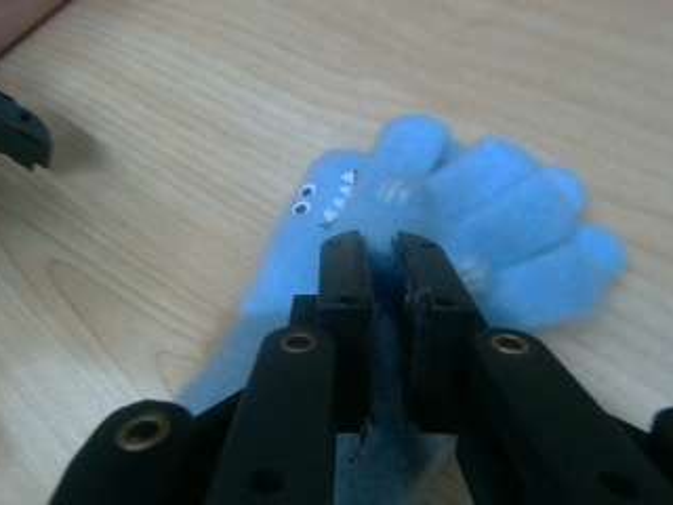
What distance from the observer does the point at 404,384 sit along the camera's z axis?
0.274ft

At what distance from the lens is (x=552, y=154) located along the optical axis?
158 millimetres

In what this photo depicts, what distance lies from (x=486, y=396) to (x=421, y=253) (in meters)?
0.035

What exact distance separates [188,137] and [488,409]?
0.521 feet

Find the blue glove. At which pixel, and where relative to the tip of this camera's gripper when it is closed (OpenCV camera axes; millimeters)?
(476, 211), offset (26, -16, -1)

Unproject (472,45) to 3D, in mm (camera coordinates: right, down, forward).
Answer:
(55, -84, 185)

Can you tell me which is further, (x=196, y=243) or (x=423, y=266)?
(x=196, y=243)

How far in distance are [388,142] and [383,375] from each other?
0.236ft

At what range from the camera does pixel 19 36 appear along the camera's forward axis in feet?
0.723

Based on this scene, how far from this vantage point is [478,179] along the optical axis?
118mm

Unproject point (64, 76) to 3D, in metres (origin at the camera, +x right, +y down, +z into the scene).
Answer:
(-0.125, -0.081, 0.207)

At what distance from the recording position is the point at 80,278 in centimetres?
16.0

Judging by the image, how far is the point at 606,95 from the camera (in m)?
0.166

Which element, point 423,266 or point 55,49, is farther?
point 55,49

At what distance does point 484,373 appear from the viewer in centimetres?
6.5

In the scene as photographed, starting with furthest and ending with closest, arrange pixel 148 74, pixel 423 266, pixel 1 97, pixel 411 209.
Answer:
pixel 148 74, pixel 1 97, pixel 411 209, pixel 423 266

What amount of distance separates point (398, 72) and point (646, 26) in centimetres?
9.8

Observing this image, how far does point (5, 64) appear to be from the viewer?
0.710 feet
